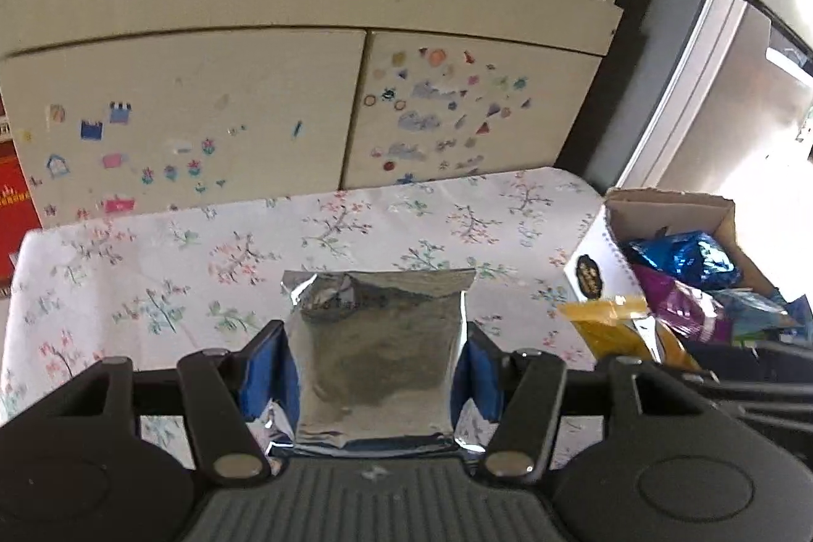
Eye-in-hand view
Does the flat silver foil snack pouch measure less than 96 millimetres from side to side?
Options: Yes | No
Yes
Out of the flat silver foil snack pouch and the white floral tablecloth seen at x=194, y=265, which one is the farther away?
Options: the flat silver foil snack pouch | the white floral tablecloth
the white floral tablecloth
